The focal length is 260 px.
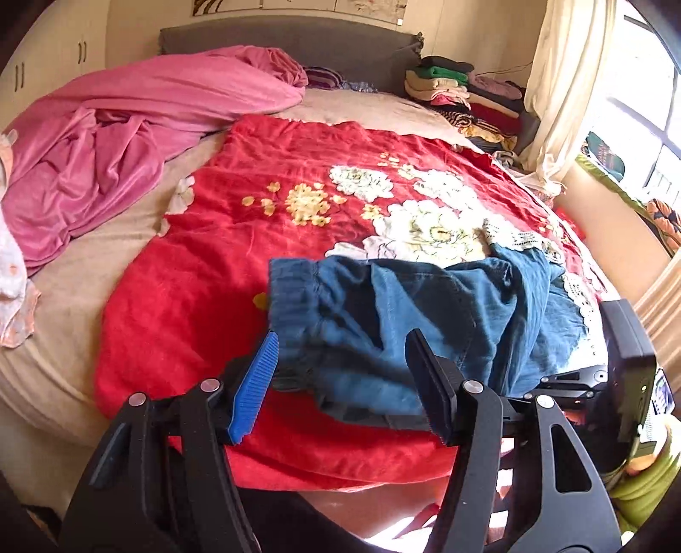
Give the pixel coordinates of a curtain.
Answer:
(562,85)

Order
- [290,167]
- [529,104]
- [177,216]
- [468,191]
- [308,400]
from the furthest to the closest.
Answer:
[529,104], [468,191], [290,167], [177,216], [308,400]

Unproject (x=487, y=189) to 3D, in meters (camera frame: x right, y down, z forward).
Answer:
(0.353, -0.197, 0.537)

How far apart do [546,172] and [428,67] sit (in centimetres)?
111.1

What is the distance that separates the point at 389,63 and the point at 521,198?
71.68 inches

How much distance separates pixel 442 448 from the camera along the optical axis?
0.574ft

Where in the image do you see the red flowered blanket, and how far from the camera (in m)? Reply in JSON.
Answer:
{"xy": [238, 264], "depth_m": 0.255}

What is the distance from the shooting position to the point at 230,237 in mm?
287

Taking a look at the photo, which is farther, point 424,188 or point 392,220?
point 424,188

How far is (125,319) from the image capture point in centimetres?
17.5

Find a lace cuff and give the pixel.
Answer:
(524, 238)

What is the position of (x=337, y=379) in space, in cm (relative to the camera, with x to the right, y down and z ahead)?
(-0.1, 7.7, 17.5)

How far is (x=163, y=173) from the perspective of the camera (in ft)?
1.384

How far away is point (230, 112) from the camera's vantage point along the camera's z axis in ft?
1.849

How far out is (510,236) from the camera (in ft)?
1.205

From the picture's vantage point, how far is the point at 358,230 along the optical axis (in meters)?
0.332

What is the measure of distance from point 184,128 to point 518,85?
243.5 centimetres

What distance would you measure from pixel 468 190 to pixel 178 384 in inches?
23.10

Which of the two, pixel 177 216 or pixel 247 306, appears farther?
pixel 177 216

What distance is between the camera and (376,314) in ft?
0.636
